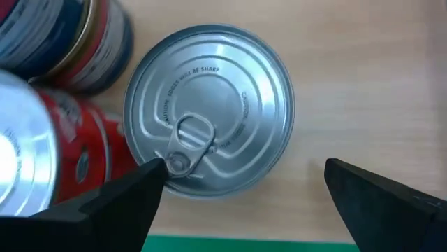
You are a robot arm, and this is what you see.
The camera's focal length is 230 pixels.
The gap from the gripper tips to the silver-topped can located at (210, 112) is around 3.2 cm.
